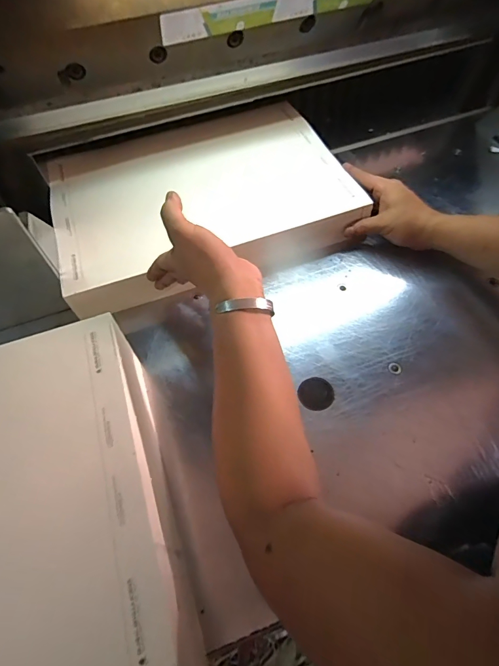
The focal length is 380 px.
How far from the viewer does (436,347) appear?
468mm

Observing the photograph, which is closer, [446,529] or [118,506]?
[118,506]

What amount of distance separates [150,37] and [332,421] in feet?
1.588

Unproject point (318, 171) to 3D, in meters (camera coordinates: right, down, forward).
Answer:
(0.107, -0.249, 0.586)

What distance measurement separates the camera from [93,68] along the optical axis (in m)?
0.453

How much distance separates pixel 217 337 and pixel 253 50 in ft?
1.352

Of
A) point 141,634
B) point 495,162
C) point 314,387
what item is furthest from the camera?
point 495,162

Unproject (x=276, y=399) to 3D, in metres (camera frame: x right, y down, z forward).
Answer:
(0.025, 0.060, 0.345)

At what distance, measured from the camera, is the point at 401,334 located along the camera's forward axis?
0.481 meters

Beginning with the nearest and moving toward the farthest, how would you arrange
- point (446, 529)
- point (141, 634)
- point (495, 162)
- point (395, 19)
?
point (141, 634) → point (446, 529) → point (395, 19) → point (495, 162)

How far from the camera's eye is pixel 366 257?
557 millimetres

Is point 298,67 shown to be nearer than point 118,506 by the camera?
No

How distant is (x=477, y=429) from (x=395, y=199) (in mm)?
306

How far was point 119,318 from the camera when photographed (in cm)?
52.7

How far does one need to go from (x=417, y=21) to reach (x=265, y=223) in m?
0.366

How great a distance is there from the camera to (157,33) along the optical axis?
43.1cm

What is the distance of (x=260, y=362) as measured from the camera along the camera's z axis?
35.0cm

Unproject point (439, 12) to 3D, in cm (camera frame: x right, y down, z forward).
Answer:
(27.3, -46.0, 54.7)

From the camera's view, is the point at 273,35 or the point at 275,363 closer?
the point at 275,363

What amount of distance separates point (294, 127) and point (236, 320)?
1.476 ft

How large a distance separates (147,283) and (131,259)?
0.124 ft

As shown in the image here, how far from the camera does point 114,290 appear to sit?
1.633 feet

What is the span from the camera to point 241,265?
15.10 inches
